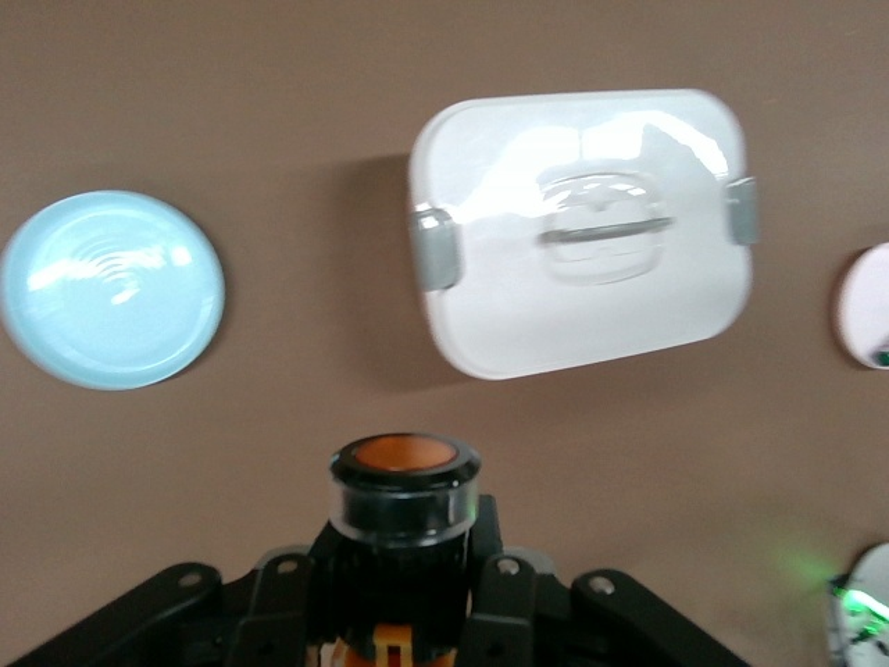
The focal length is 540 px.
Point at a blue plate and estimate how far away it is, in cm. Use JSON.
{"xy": [113, 292], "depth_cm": 51.5}
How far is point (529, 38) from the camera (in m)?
0.607
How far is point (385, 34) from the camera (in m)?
0.565
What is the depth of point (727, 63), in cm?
67.7
